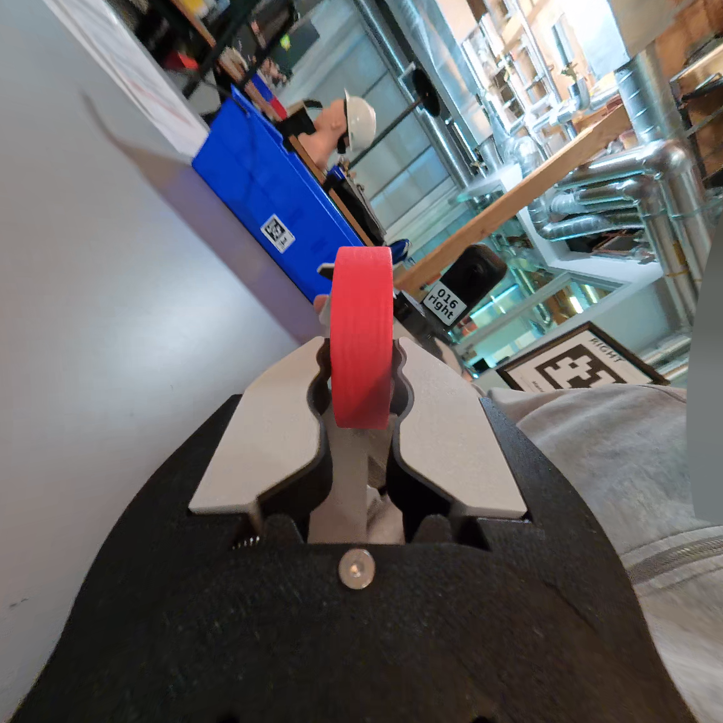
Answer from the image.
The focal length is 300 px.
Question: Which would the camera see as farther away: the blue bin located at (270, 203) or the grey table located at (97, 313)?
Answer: the blue bin

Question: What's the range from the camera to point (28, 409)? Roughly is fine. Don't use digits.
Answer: four inches

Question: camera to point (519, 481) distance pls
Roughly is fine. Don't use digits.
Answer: three inches

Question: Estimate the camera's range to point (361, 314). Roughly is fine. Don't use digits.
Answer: five inches

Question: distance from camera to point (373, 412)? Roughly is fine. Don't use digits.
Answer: five inches

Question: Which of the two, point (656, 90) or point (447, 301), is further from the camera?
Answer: point (656, 90)

